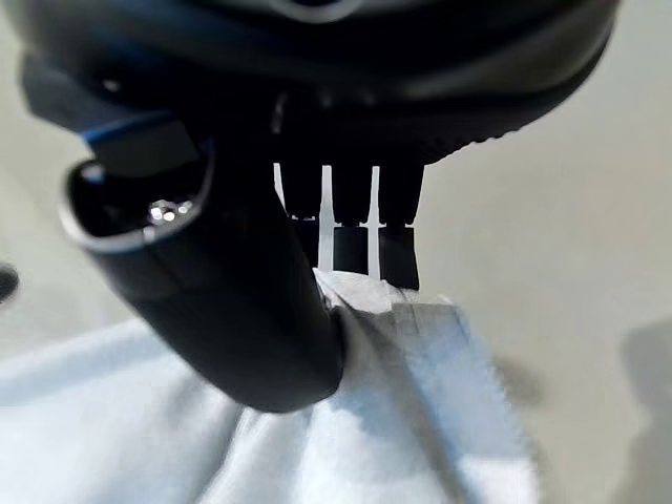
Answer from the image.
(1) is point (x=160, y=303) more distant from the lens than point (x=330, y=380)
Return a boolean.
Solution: False
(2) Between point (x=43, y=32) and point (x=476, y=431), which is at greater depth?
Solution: Point (x=476, y=431).
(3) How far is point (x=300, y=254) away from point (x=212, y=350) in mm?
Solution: approx 29 mm
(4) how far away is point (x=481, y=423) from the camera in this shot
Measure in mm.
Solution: Roughly 122 mm from the viewpoint.
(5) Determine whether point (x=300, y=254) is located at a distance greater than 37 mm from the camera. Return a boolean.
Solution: True
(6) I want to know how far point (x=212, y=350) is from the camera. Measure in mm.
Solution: Somewhere near 72 mm.
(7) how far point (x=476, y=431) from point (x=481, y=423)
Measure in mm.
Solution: It's about 3 mm.
